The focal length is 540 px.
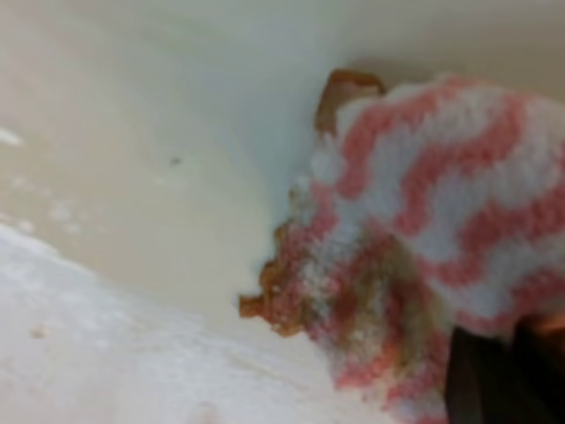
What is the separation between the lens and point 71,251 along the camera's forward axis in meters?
0.14

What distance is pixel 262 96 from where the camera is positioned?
12.1 cm

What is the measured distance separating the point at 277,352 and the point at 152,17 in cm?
8.8

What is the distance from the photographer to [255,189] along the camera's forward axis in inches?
5.07

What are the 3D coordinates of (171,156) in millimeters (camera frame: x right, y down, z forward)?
(-24, -17, 128)

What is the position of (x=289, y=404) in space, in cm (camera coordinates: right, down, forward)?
(0.5, 4.9, 15.1)

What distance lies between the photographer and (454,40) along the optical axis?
11.3cm

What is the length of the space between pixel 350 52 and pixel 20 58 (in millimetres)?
75

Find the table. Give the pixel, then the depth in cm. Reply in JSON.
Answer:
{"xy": [133, 177], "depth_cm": 13.1}

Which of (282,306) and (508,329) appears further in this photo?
(282,306)

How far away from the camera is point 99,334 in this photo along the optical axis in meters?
0.15

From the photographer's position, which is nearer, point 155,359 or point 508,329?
point 508,329

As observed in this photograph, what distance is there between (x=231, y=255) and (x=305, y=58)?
51 mm

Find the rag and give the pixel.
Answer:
(441, 230)

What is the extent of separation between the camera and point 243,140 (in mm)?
125

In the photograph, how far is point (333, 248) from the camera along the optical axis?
0.12 meters

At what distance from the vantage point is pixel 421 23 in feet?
0.37

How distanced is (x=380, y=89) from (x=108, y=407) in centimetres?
11.6
